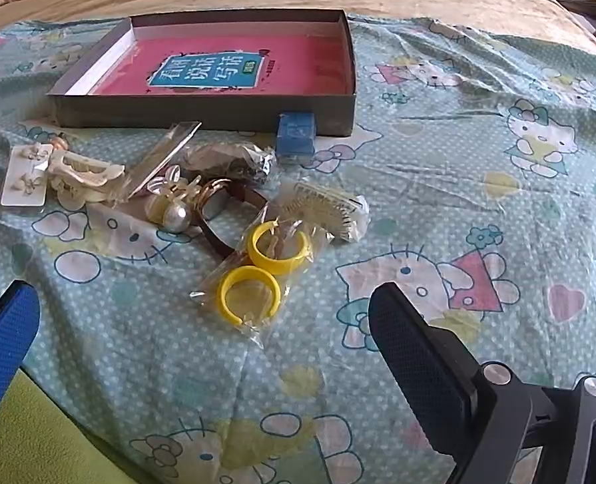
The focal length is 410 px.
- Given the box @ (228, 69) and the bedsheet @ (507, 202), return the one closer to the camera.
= bedsheet
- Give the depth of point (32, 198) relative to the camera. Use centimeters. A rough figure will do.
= 28
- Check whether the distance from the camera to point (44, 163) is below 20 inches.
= Yes.
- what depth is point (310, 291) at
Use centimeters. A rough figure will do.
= 26
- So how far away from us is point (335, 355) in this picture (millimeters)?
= 232
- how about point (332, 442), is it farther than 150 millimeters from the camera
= Yes.
